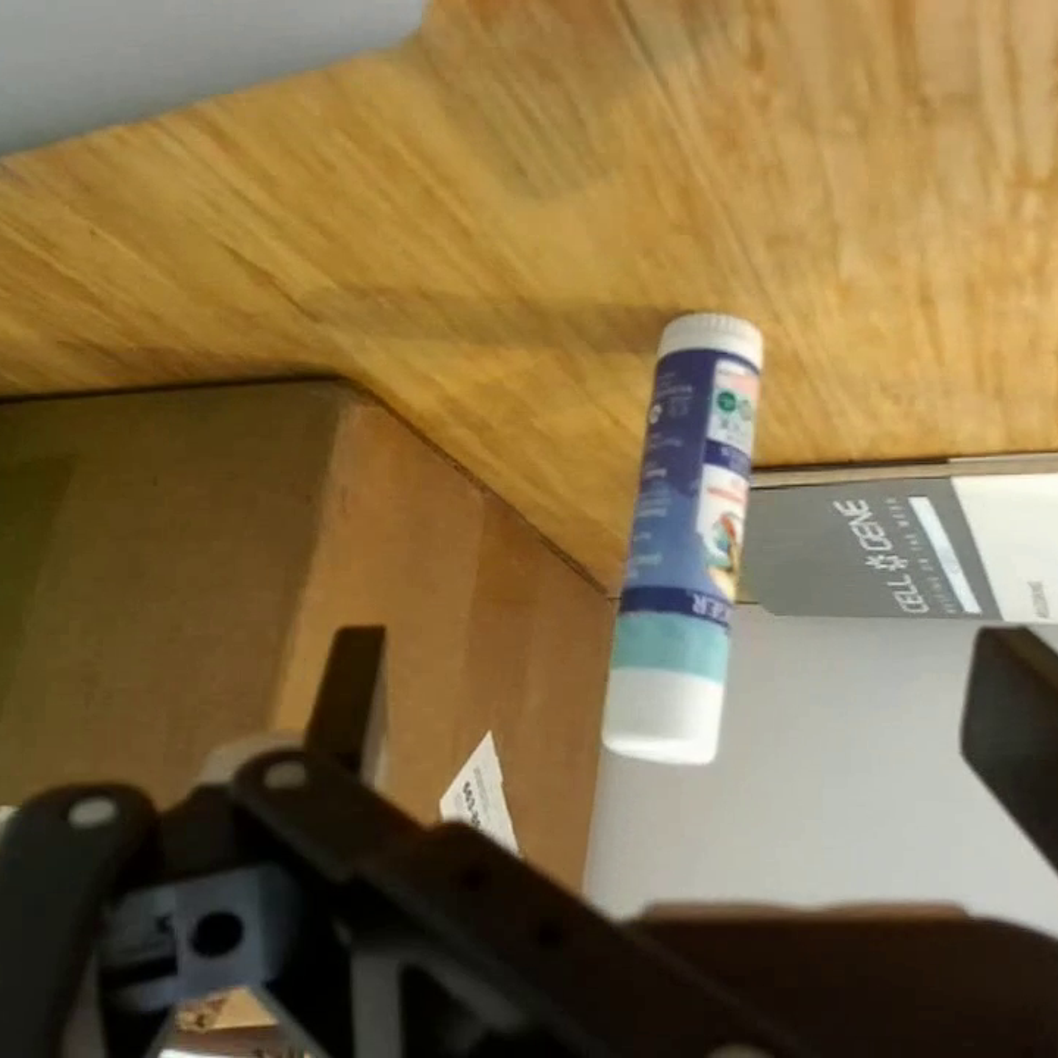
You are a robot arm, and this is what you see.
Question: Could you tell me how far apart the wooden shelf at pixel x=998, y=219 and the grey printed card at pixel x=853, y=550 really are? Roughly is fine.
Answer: From the wooden shelf to the grey printed card it is 164mm.

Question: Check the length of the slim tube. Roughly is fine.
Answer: The length of the slim tube is about 93mm.

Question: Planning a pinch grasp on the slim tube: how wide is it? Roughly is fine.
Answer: In reality, the slim tube is 22mm wide.

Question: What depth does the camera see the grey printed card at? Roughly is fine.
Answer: The camera sees the grey printed card at a depth of 333mm.

